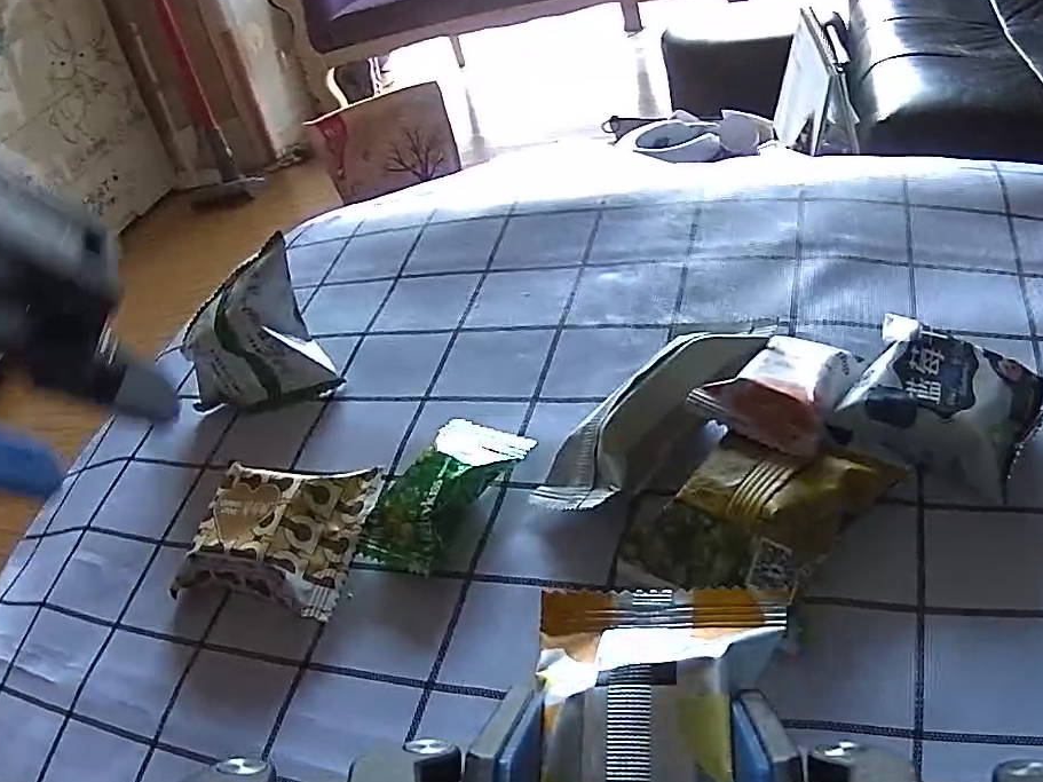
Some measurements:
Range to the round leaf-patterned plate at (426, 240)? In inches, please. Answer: Round leaf-patterned plate not found
Locate a brown packet and estimate the distance from the camera (inches). Answer: (277, 531), 9.0 in
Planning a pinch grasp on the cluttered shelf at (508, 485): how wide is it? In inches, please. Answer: Not in the image
Locate a green packet with one point. Answer: (448, 497)
